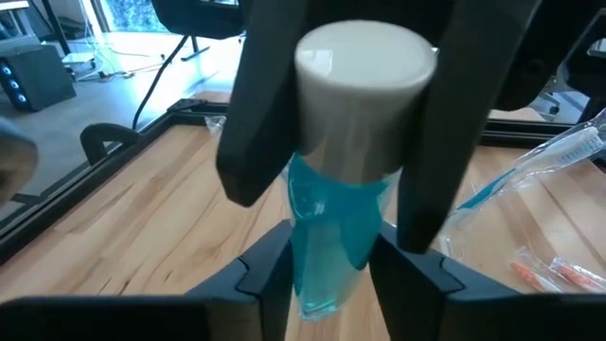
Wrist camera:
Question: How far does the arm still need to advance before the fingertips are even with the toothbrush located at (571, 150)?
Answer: 118 mm.

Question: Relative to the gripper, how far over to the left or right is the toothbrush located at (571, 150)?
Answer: 184 mm to the right.

